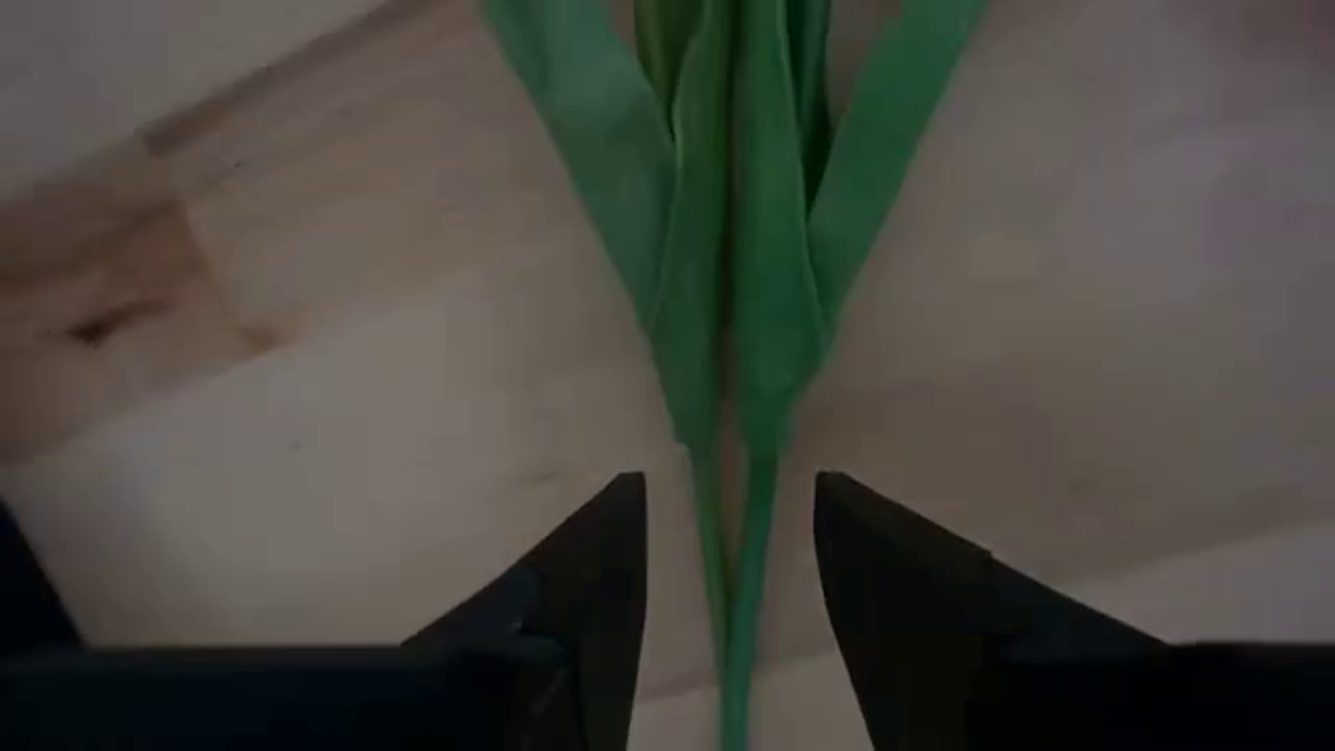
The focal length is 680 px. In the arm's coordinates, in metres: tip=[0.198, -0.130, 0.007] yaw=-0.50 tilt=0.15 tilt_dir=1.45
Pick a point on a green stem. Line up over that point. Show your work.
Green stem: at (762, 466)
Spot straight below the gripper: (731, 460)
Offset right in the picture: about 0.005 m
Offset up in the picture: about -0.001 m
Picture right, in the arm's axes = (cos(yaw), sin(yaw)) = (cos(-0.50), sin(-0.50)) = (0.878, -0.479)
Picture up, in the arm's axes = (-sin(yaw), cos(yaw)) = (0.479, 0.878)
Move = offset right * picture right + offset up * picture up = 0.005 * (0.878, -0.479) + (-0.001) * (0.479, 0.878) = (0.004, -0.003) m
Goal = tip + move = (0.198, -0.130) + (0.004, -0.003) = (0.202, -0.133) m
Length of the move = sqrt(0.004^2 + (-0.003)^2) = 0.005 m
Lined up before the move (within 0.02 m)? 0.005 < 0.02, so yes
